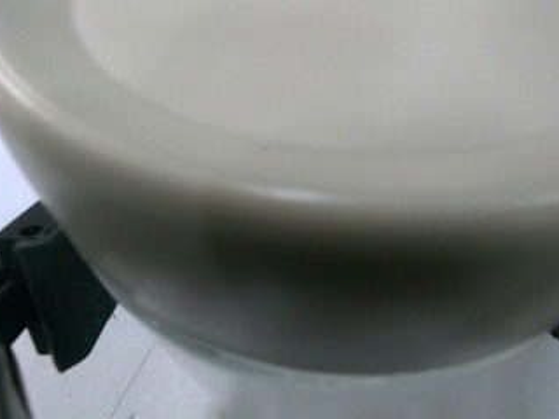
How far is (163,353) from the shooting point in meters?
0.181

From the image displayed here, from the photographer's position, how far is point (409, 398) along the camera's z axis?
6.82 inches

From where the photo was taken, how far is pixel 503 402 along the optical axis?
175mm

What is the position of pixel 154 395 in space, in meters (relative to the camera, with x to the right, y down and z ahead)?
(-0.056, 0.083, 0.170)

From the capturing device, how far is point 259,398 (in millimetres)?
170

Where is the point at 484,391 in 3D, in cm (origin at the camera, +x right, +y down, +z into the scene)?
(9.8, 8.7, 17.7)

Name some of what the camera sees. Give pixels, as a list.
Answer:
- lid (311, 175)

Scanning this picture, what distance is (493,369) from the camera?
183 millimetres

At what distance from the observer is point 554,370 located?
0.605 ft

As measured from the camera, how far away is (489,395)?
17.6cm

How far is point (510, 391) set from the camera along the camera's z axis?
0.583 ft
